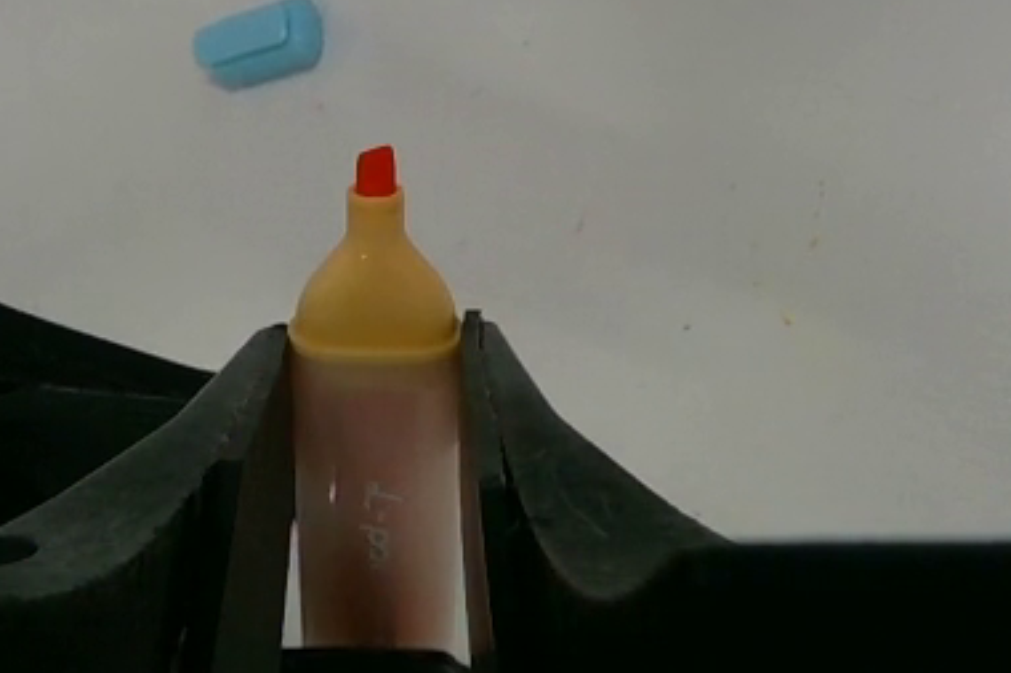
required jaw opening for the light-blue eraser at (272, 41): 2.4 cm
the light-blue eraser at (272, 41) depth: 35.7 cm
